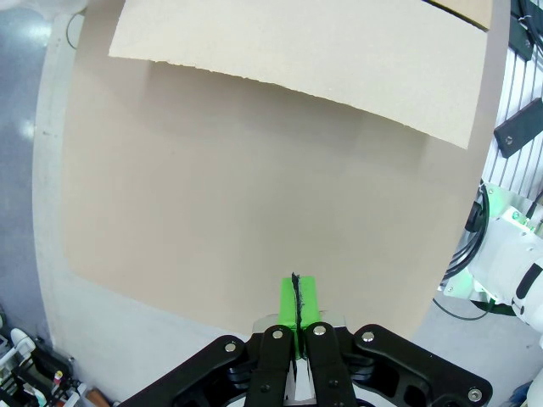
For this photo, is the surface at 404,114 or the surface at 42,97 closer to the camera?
surface at 404,114

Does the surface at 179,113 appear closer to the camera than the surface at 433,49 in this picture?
no

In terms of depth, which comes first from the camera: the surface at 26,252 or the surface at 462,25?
surface at 462,25

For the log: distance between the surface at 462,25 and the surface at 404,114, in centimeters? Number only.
11

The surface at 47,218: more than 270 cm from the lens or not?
no

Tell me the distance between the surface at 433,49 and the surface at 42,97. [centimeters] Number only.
181

